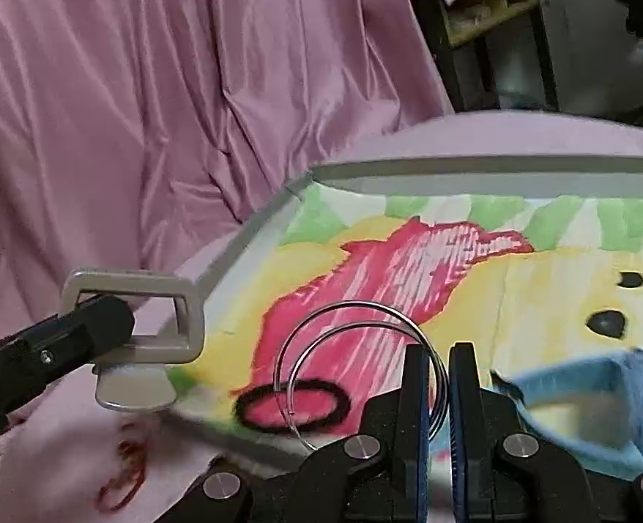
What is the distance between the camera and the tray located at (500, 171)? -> approx. 12.6 inches
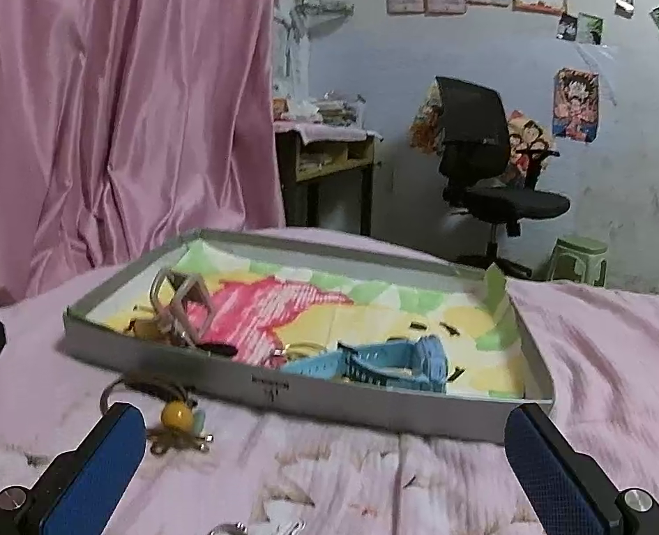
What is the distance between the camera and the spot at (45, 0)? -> approx. 19.3 inches
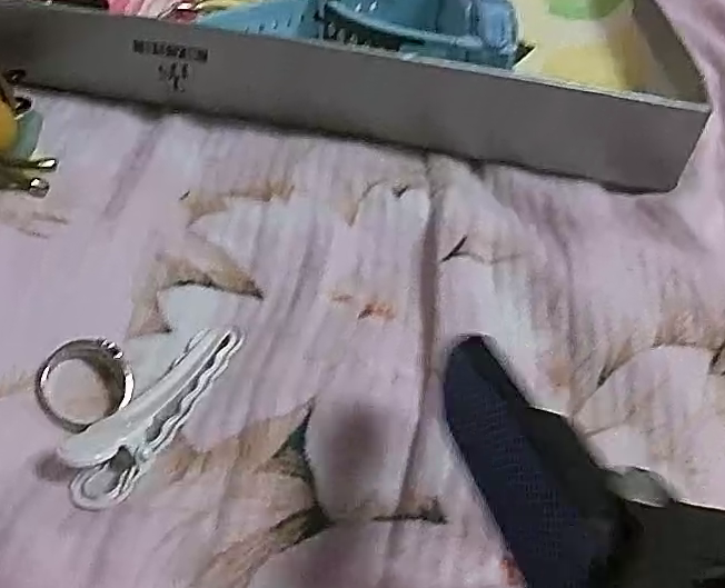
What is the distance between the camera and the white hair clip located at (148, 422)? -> approx. 5.2 inches
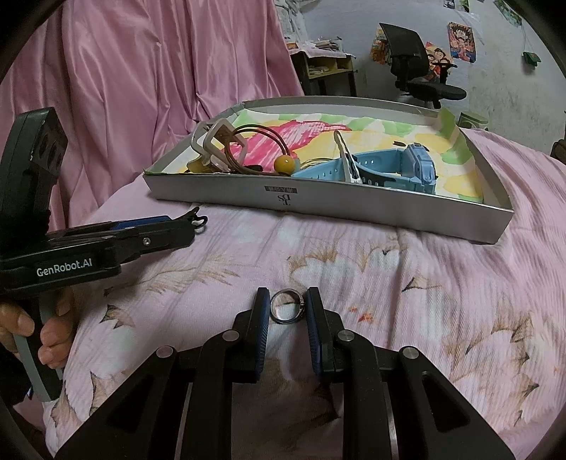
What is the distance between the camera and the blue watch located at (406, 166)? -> approx. 5.6 inches
